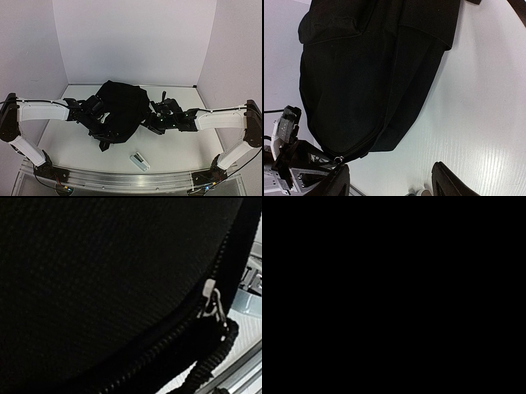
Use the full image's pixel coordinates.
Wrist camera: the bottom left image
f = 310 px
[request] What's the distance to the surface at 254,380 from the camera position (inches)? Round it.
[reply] 11 inches.
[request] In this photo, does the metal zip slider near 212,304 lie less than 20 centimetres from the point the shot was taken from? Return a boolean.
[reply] True
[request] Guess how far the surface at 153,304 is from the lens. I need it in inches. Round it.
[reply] 3 inches.
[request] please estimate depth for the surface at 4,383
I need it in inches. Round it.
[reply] 2 inches.
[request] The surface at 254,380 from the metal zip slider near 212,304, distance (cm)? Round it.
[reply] 23 centimetres.
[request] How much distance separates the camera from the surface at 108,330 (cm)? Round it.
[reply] 7 centimetres.
